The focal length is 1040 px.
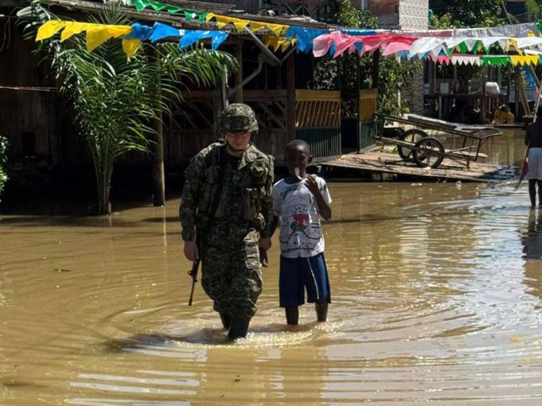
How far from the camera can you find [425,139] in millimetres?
19893

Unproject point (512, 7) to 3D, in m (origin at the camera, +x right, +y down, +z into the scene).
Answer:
(14.76, -11.96, 62.84)

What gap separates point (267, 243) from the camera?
7.30 metres

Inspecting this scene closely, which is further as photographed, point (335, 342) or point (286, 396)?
point (335, 342)

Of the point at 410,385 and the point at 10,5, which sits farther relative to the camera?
the point at 10,5

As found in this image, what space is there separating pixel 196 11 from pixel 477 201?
5.19 metres

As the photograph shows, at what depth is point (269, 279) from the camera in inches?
390

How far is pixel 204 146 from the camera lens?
17374 millimetres

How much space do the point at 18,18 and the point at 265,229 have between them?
7949 millimetres

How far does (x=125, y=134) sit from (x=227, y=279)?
7595mm

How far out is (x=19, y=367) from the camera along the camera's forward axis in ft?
21.8

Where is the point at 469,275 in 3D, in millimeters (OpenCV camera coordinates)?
(1903, 698, 9859)

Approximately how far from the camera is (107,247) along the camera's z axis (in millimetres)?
11814

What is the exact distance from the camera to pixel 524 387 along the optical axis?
19.6 feet

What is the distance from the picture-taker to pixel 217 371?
6.48 m

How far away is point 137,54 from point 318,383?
890 cm

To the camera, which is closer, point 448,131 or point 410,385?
point 410,385

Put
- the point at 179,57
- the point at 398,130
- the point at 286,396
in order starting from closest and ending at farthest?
the point at 286,396
the point at 179,57
the point at 398,130

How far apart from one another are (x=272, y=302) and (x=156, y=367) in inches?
91.4

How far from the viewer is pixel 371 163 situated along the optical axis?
19.9 m

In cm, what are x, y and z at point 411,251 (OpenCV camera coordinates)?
(156, 54, 1146)

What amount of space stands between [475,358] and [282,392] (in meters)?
1.42

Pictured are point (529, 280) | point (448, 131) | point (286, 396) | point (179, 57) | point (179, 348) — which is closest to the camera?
point (286, 396)
